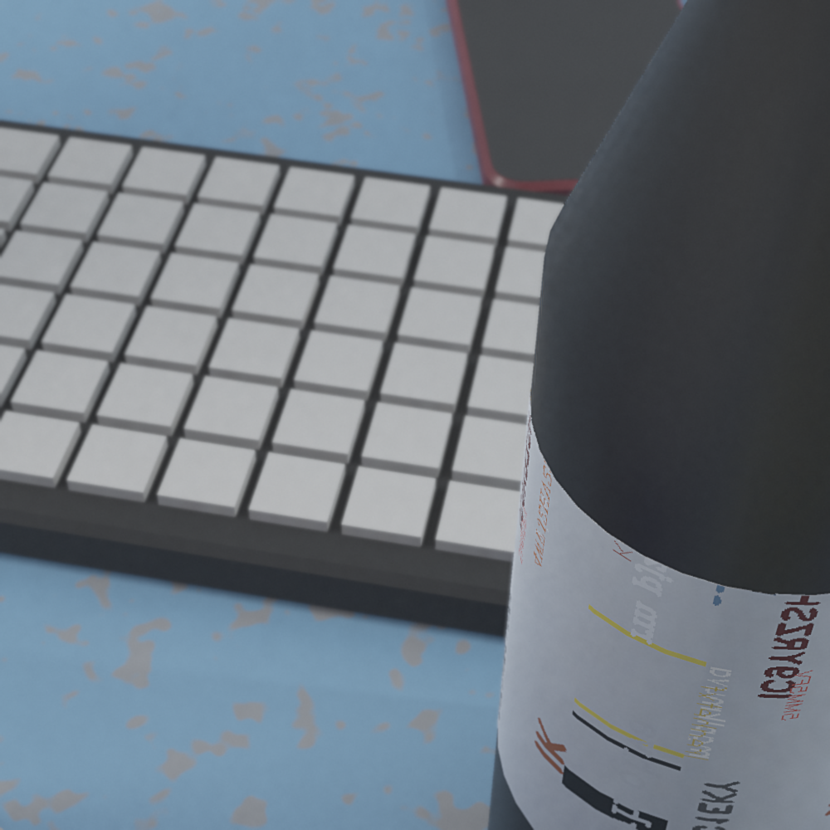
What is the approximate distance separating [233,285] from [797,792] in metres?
0.201

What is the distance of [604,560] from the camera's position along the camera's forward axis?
205 mm

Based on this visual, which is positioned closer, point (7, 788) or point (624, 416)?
point (624, 416)

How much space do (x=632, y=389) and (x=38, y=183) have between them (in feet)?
0.853

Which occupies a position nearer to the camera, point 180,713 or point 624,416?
point 624,416

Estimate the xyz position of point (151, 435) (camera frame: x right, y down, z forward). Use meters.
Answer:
(-0.055, 0.004, 0.347)

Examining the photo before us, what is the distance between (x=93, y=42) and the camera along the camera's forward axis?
18.90 inches

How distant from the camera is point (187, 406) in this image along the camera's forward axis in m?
0.358

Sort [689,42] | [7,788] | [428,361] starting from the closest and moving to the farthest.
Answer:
1. [689,42]
2. [7,788]
3. [428,361]

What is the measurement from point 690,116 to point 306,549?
0.574 feet

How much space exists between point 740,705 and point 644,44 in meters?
0.296

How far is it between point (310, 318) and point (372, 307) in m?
0.014

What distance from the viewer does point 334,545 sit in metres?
0.331

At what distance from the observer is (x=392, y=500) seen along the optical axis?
13.23 inches

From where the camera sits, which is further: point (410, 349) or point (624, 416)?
point (410, 349)

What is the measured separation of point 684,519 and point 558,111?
272mm

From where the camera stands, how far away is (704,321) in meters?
0.177

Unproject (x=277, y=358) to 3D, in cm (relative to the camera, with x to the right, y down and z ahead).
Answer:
(-3.0, -1.2, 36.4)

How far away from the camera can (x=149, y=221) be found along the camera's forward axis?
15.62 inches

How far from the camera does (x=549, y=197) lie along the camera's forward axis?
411 millimetres

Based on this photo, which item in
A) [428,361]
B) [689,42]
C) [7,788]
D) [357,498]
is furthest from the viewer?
[428,361]

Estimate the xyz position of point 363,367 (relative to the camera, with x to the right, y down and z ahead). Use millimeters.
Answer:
(-11, -10, 363)

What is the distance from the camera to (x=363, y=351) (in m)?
0.367
